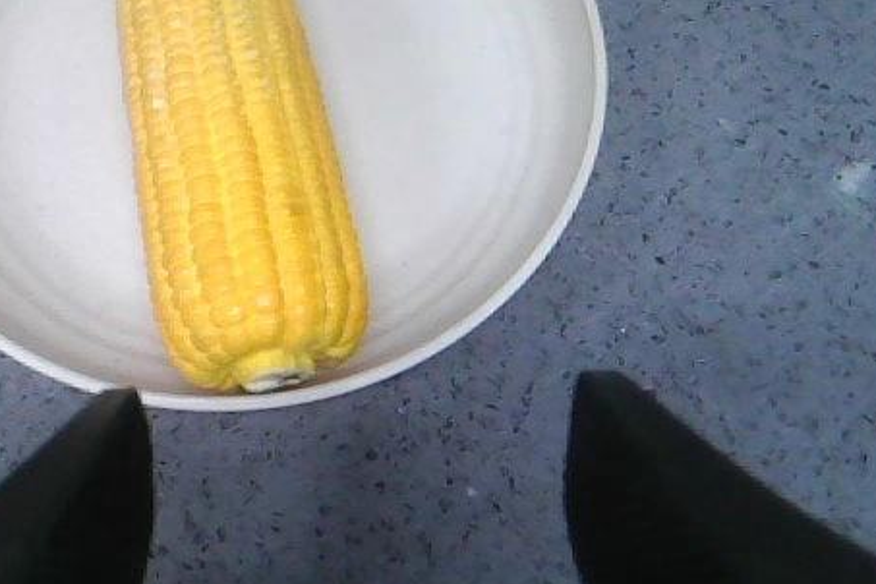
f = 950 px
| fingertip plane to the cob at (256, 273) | 8 centimeters |
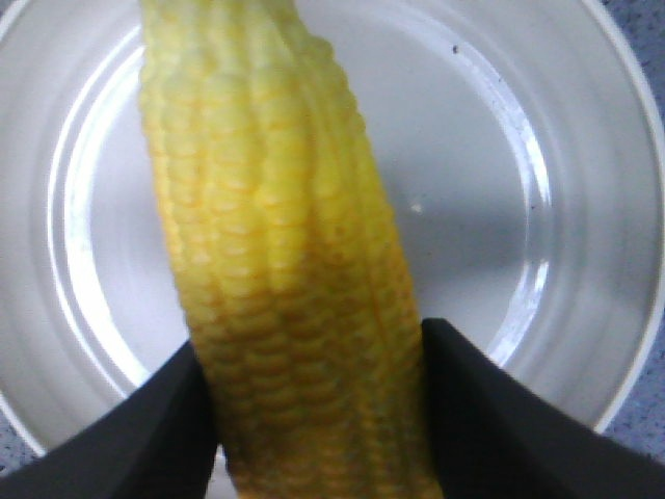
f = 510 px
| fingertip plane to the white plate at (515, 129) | 5 centimeters |
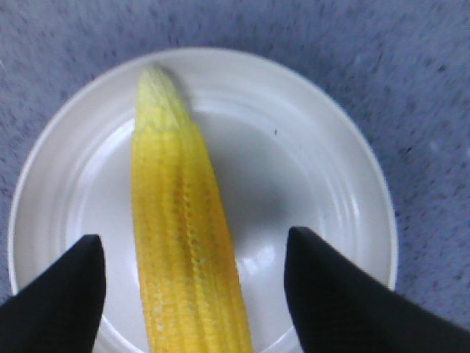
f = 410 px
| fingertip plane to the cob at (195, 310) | 4 centimeters |
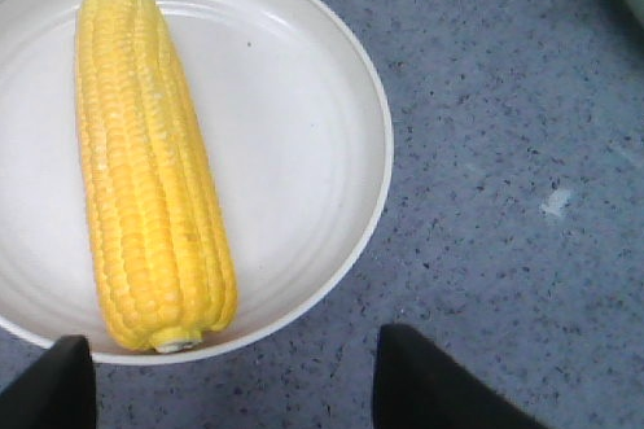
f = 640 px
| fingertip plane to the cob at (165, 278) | 8 centimeters |
